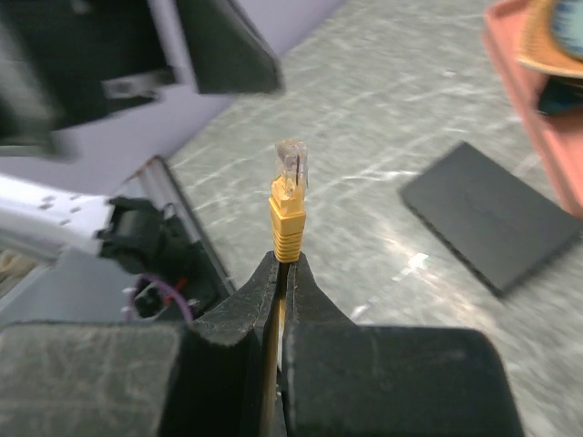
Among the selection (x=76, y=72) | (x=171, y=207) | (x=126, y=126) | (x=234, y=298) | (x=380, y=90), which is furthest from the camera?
(x=126, y=126)

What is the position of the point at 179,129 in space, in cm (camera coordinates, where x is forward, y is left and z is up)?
(74.4, 24.7, 18.1)

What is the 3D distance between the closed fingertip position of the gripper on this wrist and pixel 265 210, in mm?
402

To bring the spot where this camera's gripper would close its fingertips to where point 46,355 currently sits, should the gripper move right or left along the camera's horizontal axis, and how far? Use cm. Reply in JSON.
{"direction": "left", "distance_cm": 1.8}

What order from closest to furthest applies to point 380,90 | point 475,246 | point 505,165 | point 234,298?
point 234,298, point 475,246, point 505,165, point 380,90

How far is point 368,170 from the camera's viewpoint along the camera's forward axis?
497 mm

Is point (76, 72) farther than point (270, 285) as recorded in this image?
Yes

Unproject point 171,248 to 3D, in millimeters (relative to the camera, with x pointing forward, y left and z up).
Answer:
(513, 182, -47)

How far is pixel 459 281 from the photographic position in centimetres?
37.7

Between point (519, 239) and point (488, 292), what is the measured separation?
0.198 ft

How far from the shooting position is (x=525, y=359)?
321mm

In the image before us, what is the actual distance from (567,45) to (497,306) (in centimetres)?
28.5

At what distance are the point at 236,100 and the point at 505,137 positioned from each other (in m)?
0.497

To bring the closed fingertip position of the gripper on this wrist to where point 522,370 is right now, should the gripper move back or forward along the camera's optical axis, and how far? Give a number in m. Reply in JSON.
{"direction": "forward", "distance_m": 0.169}

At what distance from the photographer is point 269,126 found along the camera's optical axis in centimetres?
64.0

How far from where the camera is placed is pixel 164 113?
708 mm

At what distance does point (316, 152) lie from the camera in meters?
0.558

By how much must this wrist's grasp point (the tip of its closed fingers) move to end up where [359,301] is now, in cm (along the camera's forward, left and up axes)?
(26.5, -7.6, -8.0)

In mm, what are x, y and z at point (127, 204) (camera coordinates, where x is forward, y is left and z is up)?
(456, 219, 16)

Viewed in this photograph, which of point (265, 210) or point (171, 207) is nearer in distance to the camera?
point (265, 210)

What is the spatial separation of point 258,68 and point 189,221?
0.505 m

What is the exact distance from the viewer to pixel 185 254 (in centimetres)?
53.7

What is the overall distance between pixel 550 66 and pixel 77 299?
77.3cm

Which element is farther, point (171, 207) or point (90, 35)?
point (171, 207)

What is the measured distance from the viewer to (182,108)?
720 millimetres

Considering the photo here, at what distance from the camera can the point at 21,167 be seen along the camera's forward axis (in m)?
0.639

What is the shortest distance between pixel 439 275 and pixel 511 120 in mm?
217
